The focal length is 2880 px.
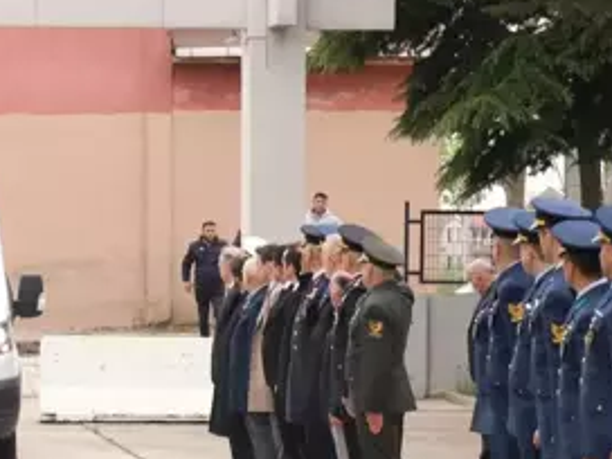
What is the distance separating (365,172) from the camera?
4900 centimetres

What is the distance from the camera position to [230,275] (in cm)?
2103

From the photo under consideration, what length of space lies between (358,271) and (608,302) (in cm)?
524

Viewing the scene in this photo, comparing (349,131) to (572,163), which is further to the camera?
(349,131)

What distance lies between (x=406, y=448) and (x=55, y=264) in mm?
23377

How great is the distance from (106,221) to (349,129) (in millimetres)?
4483

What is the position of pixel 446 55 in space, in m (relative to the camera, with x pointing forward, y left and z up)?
(36.04, -1.75, 2.17)

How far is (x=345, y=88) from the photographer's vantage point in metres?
48.8

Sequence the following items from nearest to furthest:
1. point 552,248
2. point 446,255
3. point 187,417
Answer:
point 552,248 < point 187,417 < point 446,255

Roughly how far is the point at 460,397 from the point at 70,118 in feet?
59.7

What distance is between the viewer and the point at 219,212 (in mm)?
48124

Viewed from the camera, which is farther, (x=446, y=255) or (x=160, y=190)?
(x=160, y=190)

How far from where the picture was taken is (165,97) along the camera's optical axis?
4818 cm

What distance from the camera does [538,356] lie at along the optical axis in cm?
1268

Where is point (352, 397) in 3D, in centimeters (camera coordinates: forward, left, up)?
(1608, -26, -93)

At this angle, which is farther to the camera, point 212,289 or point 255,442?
point 212,289

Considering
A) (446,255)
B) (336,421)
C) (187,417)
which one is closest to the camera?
(336,421)

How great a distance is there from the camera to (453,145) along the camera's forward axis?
124ft

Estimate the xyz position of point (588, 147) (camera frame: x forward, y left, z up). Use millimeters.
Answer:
(34965, -3399, 988)

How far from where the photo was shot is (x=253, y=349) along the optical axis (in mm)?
19695

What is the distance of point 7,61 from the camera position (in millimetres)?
48449

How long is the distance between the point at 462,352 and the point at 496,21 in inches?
207

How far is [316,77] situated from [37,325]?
6125 mm
